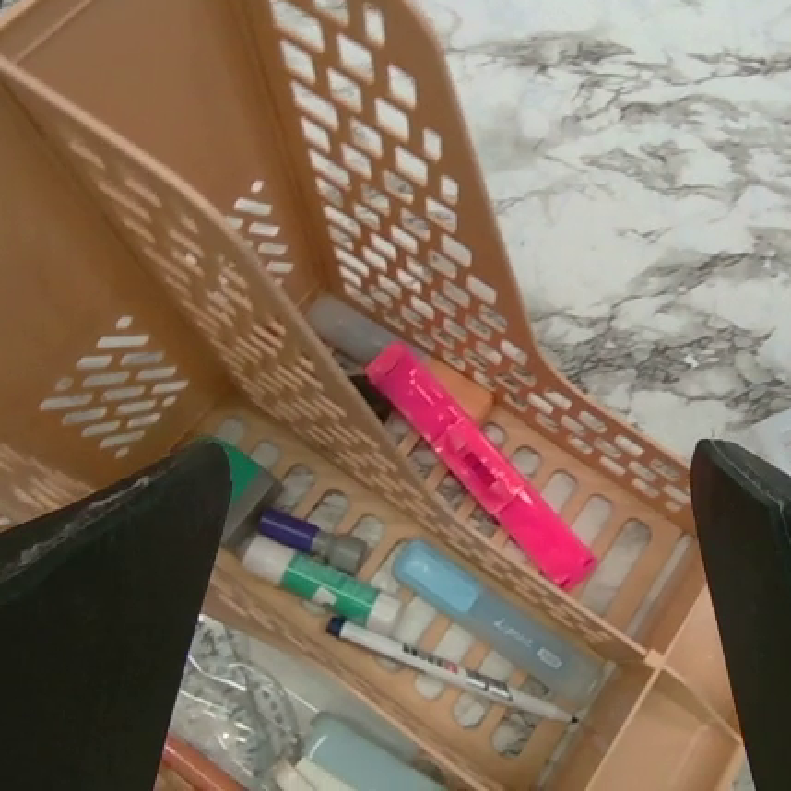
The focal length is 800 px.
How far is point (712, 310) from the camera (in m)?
0.489
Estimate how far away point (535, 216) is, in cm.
50.6
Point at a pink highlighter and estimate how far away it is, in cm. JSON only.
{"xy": [478, 461], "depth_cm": 42.0}
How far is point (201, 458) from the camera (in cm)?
13.4
